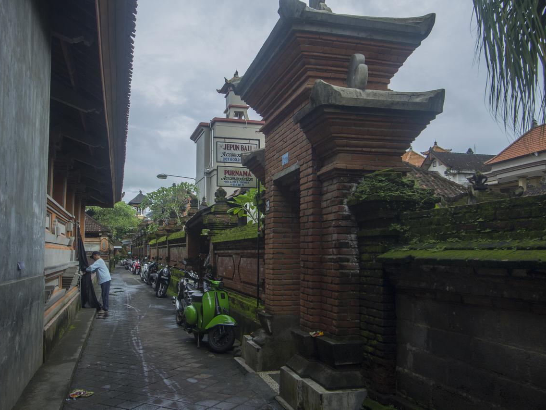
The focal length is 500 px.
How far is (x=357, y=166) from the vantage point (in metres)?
5.22

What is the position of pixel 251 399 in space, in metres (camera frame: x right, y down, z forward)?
(-0.25, 2.27, 5.80)

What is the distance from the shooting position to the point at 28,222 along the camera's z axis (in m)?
5.20

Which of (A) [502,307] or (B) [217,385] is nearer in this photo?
(A) [502,307]

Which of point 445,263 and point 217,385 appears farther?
point 217,385

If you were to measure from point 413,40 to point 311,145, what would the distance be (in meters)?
1.66

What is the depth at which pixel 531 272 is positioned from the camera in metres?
2.96

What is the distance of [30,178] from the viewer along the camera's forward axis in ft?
17.3

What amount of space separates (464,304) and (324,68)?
3174 mm

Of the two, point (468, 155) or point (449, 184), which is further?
point (468, 155)

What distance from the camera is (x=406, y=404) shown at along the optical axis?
4.33 m

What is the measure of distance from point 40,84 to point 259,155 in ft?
11.4

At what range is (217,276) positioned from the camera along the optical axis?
1226cm

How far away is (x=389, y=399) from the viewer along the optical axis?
4562 millimetres

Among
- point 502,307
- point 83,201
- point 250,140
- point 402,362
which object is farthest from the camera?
point 83,201

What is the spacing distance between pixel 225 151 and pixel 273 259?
18.4 ft

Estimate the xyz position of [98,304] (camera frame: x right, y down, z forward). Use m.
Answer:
(-4.99, 2.84, 14.10)

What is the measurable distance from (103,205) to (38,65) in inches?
702

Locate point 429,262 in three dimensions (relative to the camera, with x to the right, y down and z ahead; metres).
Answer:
(1.19, 0.44, 3.82)

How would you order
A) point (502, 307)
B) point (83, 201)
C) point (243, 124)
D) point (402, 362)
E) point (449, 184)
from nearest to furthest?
point (502, 307) < point (402, 362) < point (449, 184) < point (83, 201) < point (243, 124)

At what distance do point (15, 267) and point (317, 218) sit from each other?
3086 mm

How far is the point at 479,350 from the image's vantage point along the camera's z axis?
3608 millimetres

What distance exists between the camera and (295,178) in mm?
6484
